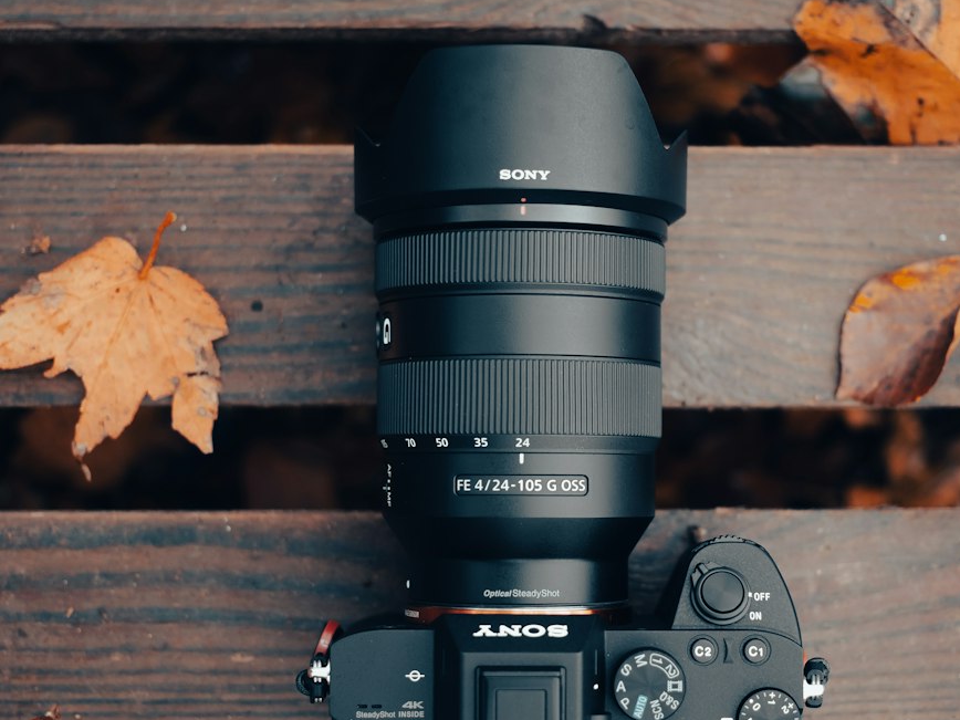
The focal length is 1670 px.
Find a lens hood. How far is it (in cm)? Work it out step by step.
Location: (521, 141)
Opposite edges: (358, 144), (680, 137)
Apparent size = sqrt((680 - 358)^2 + (144 - 137)^2) = 322 px
Real size: about 8.7 cm
Distance from the camera = focal length * real size / apparent size = 1670 * 8.7 / 322 = 45.1 cm
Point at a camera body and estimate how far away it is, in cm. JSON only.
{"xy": [575, 695], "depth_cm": 45.3}
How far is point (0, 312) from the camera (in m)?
0.53
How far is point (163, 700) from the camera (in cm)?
53.2
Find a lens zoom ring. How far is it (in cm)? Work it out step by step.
Location: (520, 396)
Opposite edges: (377, 396), (658, 396)
Apparent size = 658 - 377 = 281 px
Real size: about 7.8 cm
Distance from the camera = focal length * real size / apparent size = 1670 * 7.8 / 281 = 46.4 cm
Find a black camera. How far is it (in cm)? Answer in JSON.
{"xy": [543, 462], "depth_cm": 46.1}
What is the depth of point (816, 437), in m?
0.62
